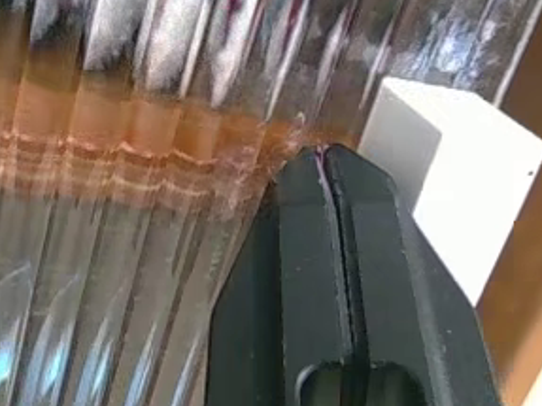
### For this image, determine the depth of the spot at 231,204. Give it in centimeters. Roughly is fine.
~13 cm

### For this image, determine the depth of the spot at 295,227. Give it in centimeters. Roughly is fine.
~8 cm

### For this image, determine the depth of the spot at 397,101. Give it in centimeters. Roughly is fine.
~11 cm

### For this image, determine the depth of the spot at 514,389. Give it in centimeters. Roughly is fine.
~17 cm

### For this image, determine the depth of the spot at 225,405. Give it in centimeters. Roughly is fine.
~7 cm

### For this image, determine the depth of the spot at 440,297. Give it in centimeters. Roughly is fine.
~8 cm

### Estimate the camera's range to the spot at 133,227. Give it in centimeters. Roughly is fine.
~13 cm

